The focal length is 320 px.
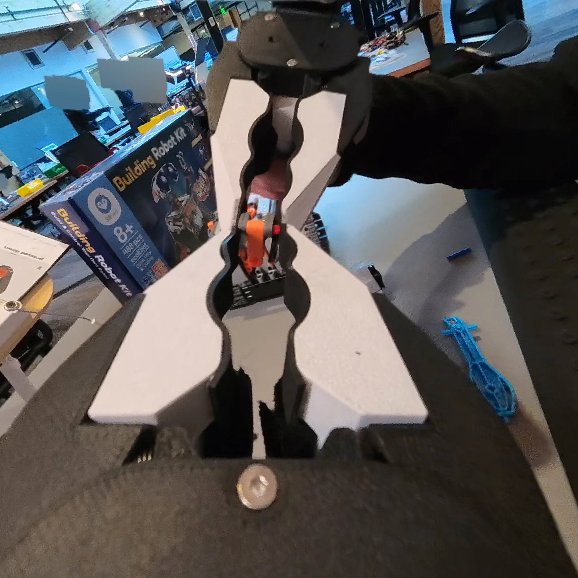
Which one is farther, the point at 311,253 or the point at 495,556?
the point at 311,253

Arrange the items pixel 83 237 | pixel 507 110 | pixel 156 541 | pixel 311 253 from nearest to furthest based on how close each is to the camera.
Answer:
pixel 156 541 → pixel 311 253 → pixel 507 110 → pixel 83 237

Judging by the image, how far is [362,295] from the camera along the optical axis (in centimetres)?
9.6

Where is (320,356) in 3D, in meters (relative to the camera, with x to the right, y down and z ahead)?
(0.007, 0.015, 0.077)

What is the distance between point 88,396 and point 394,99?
12.44 inches

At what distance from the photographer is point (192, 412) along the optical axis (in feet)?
0.224

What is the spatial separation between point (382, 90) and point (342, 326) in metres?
0.269

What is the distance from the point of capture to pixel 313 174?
0.159m

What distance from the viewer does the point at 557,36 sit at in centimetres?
266.2

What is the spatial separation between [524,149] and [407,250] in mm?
148

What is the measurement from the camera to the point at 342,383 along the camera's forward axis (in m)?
0.072

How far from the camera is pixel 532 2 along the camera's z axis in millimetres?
3537

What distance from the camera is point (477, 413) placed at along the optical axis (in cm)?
6.9

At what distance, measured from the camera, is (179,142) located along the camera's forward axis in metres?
0.505

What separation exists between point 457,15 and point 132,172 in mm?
2524

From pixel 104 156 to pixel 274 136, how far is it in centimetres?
348.9

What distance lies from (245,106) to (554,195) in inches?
14.16

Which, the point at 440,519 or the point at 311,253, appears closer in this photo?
the point at 440,519

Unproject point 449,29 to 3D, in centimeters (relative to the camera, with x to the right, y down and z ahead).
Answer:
(159.7, -262.5, 319.2)

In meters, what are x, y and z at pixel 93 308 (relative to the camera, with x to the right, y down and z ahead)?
(-0.392, 0.035, 0.614)

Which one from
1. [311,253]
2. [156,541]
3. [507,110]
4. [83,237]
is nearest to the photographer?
[156,541]

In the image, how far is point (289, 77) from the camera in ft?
0.589
